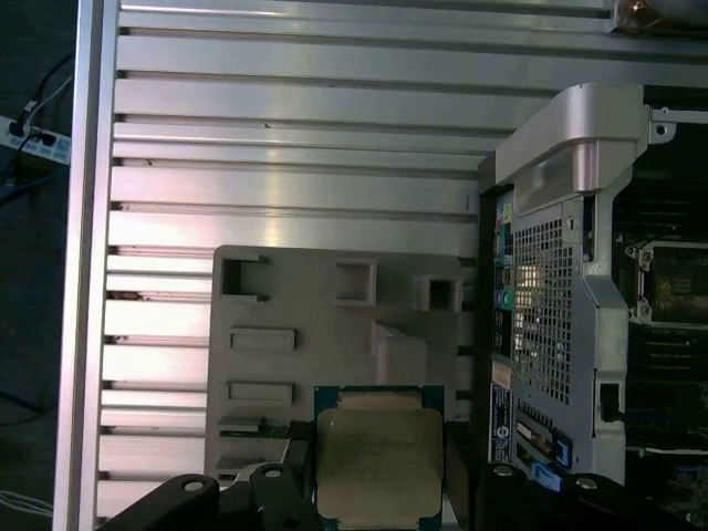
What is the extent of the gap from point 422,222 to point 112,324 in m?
0.29

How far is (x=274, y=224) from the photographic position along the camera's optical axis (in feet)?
1.27

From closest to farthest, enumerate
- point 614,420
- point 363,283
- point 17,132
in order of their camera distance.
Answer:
point 614,420 < point 363,283 < point 17,132

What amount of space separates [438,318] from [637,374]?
180mm

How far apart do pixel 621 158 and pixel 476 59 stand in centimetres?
21.5

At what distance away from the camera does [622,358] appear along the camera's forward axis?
224mm

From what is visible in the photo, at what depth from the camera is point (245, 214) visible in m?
0.39

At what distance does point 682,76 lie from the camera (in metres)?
0.41

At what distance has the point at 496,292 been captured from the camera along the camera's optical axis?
0.37 meters

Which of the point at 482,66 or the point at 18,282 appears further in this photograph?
the point at 18,282

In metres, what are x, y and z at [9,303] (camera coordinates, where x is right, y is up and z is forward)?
(-0.918, -0.087, 1.152)

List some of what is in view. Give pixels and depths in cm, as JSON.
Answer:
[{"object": "cpu", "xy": [378, 456], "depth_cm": 14.2}, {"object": "grey holder plate", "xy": [333, 333], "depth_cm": 38.0}, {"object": "case wall", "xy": [553, 254], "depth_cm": 27.3}]

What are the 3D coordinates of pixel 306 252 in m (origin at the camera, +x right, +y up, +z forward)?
(-0.041, 0.016, 0.383)

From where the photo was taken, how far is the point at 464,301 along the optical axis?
391 millimetres

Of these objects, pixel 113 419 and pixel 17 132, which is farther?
pixel 17 132

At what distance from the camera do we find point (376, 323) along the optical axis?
377 mm

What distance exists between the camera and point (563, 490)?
4.09 inches

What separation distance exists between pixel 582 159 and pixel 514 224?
0.10 metres
